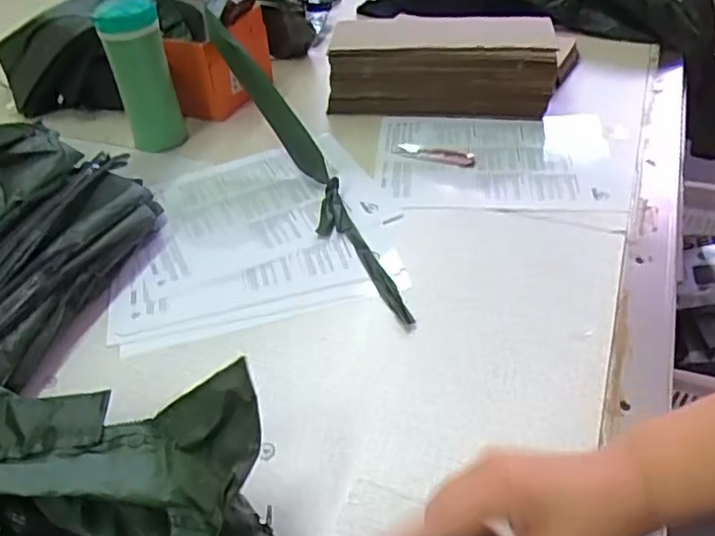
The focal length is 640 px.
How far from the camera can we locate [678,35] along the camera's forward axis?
1112 mm

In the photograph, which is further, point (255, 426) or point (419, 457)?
point (419, 457)

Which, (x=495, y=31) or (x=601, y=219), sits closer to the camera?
(x=601, y=219)

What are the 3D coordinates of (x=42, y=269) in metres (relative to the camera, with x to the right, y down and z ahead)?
(-0.291, 0.001, 0.581)

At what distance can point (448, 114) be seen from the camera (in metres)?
0.884

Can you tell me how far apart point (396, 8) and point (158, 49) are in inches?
19.43

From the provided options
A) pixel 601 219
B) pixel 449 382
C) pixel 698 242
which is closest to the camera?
pixel 449 382

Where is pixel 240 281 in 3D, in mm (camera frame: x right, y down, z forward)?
(-120, 14, 652)

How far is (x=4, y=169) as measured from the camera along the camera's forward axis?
68.6 centimetres

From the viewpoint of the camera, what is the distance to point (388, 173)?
2.519 ft

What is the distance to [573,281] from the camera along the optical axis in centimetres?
63.6

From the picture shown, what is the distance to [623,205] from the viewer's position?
72.0cm

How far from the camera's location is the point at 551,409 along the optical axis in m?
0.527

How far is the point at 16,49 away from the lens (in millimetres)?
936

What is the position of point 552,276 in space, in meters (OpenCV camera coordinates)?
(0.196, 0.008, 0.643)

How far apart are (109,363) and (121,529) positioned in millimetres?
199

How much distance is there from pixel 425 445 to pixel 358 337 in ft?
0.410

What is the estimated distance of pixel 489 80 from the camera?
0.839m

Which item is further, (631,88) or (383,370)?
(631,88)

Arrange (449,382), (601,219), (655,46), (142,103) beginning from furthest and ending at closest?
(655,46)
(142,103)
(601,219)
(449,382)

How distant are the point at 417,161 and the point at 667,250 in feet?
1.005

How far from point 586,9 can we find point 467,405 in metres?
0.850

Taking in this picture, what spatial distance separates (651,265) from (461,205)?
0.680ft
